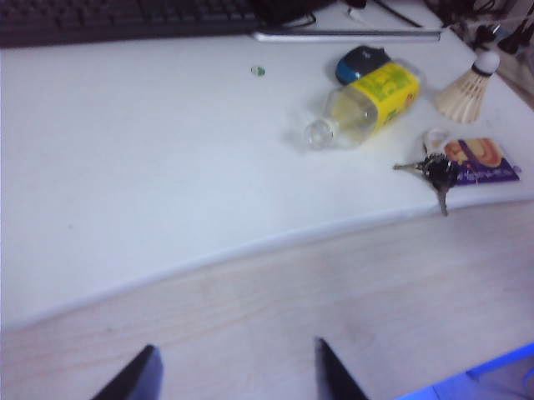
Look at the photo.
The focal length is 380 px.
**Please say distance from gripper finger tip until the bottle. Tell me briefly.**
About 13.7 inches from the bottle.

